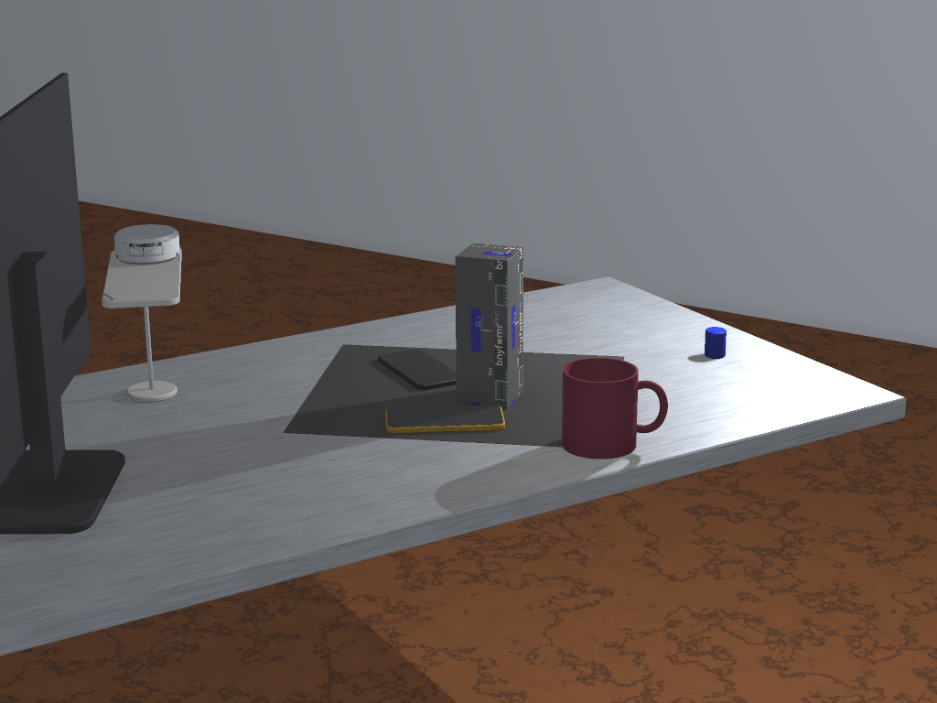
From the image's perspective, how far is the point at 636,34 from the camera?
194.69 inches

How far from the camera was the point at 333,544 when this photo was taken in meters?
1.81

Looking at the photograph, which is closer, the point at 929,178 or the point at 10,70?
the point at 929,178

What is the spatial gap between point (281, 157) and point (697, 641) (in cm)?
311.7

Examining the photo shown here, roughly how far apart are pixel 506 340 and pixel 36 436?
1.983 feet

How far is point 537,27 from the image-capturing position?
201.45 inches

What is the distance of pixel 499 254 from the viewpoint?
2.15 meters

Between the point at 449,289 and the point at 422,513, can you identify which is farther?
the point at 449,289

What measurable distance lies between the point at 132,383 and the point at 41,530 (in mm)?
480

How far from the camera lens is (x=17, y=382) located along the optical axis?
6.054 ft

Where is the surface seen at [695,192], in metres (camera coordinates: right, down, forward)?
(0.672, -0.469, 4.984)

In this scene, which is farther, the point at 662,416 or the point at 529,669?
the point at 529,669

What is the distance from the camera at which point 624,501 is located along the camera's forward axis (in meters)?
3.74

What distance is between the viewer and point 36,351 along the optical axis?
185.0 cm

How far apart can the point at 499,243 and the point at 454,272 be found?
17.6cm

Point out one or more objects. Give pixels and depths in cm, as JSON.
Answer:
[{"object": "phone", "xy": [444, 418], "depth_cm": 212.9}]

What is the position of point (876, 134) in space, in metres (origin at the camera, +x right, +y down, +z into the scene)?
(1.121, -0.598, 4.637)

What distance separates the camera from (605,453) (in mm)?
2020
